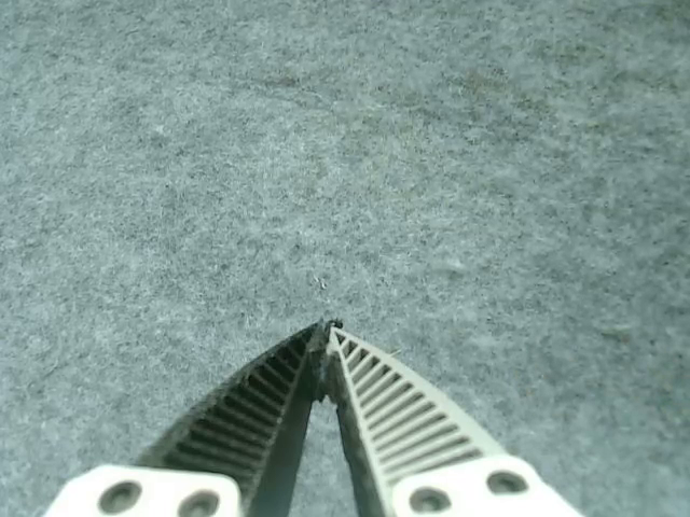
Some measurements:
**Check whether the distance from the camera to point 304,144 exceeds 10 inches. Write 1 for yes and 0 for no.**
0

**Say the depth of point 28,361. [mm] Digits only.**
174

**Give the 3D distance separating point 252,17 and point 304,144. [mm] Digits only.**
74

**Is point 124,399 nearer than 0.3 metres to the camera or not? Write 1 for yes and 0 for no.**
1

